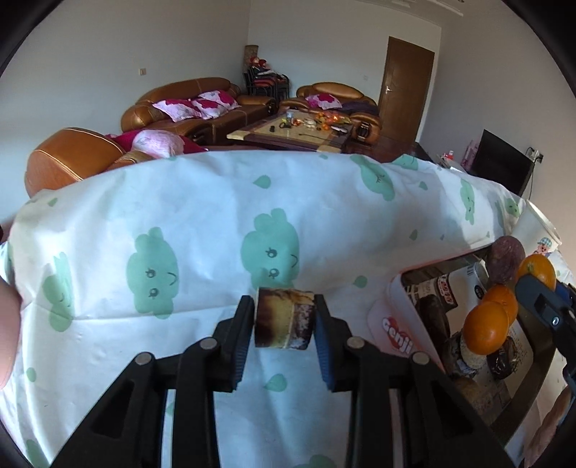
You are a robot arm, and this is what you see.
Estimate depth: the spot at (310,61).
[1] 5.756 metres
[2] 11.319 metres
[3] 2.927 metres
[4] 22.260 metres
3

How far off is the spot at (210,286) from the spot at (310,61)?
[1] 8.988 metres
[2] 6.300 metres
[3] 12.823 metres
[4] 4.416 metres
4

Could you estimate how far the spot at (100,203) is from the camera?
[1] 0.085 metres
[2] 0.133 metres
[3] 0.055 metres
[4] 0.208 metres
2

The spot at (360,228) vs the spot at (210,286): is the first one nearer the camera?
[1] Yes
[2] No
2

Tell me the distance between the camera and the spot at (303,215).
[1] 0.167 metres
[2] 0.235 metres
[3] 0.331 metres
1

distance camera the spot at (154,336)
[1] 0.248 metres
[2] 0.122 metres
2

